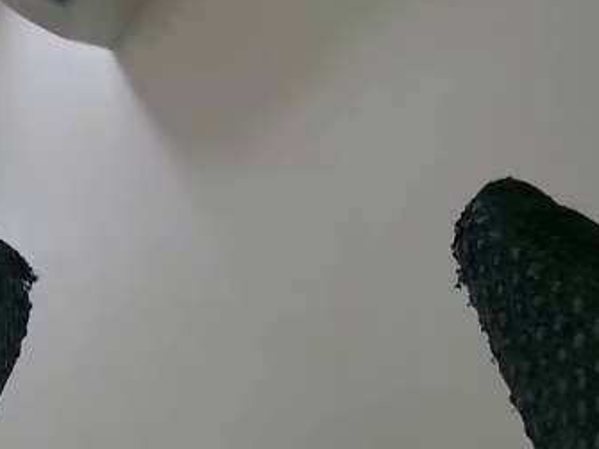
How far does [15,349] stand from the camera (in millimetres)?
91

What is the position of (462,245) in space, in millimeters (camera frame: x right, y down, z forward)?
(23, 3, 105)

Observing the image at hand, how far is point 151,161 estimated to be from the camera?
1.697 ft

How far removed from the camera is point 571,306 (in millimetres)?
76

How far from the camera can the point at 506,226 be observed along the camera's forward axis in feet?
0.300

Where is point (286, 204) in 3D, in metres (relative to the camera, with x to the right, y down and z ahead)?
(-0.007, -0.012, 0.400)

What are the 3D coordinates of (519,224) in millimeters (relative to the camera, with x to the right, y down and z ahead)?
(26, 0, 90)

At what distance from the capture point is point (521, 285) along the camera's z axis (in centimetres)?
8.5

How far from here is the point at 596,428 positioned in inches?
2.96

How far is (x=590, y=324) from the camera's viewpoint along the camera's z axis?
2.91 inches

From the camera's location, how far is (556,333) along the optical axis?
7.9 centimetres

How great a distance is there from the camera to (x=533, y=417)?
8.7 cm

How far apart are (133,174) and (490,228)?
46.4cm
